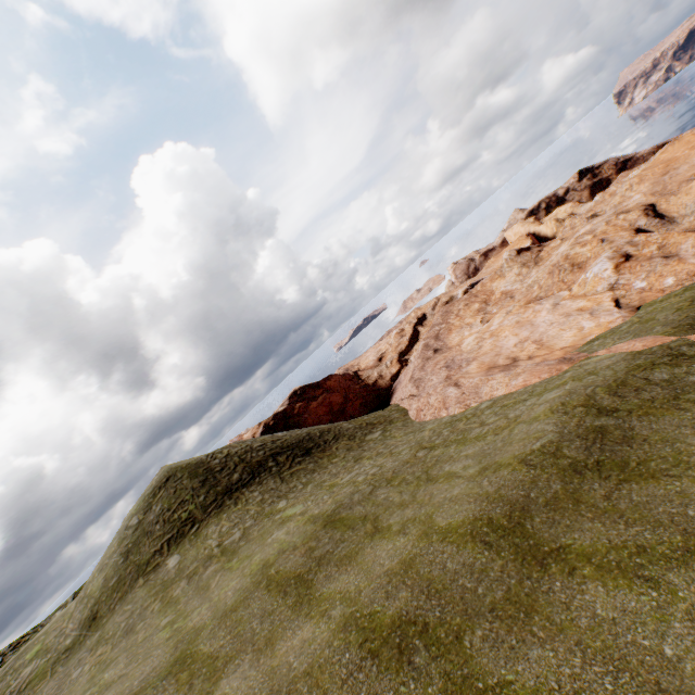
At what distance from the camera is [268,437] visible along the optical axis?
1284 inches

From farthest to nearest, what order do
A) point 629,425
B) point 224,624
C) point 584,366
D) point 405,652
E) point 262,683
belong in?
point 584,366
point 224,624
point 629,425
point 262,683
point 405,652

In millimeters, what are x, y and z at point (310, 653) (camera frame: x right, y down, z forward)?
(-836, 6818, 7750)

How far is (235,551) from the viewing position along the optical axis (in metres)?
18.4

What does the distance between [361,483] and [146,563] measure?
15.5 m

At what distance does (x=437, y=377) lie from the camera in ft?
97.6

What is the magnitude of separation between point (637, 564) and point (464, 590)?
10.7ft

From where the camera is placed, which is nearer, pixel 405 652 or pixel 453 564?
pixel 405 652

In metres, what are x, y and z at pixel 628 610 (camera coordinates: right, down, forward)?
(4.61, 4.32, 5.71)

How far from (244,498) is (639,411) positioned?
72.6 ft

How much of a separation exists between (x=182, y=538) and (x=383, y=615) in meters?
19.8

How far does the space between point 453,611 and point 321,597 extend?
4473 millimetres

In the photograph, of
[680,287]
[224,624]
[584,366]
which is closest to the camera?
[224,624]

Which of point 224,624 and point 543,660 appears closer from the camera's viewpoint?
point 543,660

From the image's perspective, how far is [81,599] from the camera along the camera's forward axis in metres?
22.6

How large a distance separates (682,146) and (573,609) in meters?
45.8

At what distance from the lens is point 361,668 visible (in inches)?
267

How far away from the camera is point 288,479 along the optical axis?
24359 mm

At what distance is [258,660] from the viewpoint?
880 cm

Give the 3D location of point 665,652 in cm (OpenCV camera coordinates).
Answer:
(453, 435, 496)

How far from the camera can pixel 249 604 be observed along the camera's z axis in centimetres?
1146

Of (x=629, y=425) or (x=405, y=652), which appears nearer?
(x=405, y=652)

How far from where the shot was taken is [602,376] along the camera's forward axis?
13.8m
